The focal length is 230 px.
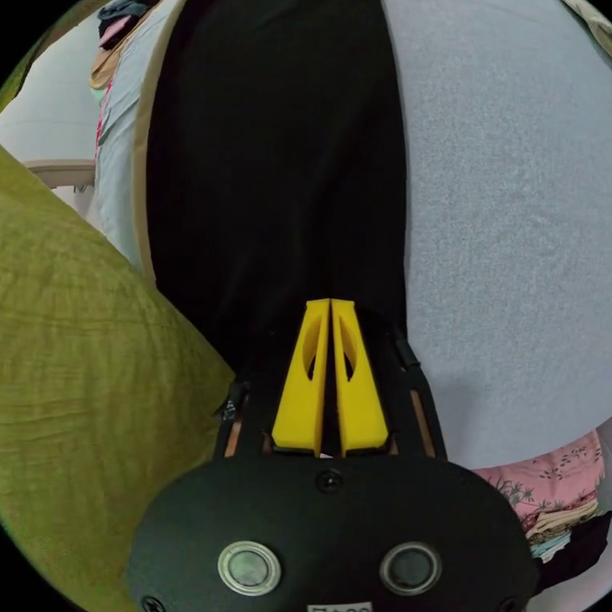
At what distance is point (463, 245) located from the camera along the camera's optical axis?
24.3 centimetres

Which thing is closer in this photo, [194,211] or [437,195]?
[437,195]

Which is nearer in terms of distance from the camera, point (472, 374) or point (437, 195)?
point (437, 195)

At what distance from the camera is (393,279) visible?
27.6cm

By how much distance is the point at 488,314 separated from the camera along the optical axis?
0.830ft

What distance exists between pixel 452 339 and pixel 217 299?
371mm

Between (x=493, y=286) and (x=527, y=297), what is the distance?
0.066m

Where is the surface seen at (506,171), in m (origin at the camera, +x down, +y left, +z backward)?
(-0.185, -0.258, -0.191)

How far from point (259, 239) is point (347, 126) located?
191 millimetres

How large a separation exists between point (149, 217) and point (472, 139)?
1.727 feet

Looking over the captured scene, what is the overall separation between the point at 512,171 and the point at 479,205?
3.10 inches

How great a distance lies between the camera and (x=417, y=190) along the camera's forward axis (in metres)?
0.244

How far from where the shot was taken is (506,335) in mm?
250

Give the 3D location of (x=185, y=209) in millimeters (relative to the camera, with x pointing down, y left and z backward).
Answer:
(-158, 202, -328)

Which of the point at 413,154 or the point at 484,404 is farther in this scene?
the point at 484,404

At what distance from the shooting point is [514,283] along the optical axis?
22.8cm

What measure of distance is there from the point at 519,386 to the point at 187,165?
2.213ft

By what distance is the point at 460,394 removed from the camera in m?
0.298

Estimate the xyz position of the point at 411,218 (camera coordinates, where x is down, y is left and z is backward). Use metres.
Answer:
(-0.114, -0.133, -0.257)

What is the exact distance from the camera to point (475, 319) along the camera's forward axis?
262 mm

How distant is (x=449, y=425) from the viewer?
0.319 meters
